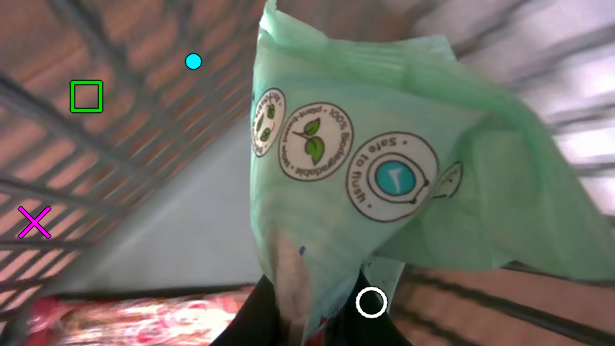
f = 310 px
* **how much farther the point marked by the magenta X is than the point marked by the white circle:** 11cm.
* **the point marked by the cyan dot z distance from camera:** 18cm.
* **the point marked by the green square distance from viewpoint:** 14cm.
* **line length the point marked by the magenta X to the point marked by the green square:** 9cm.
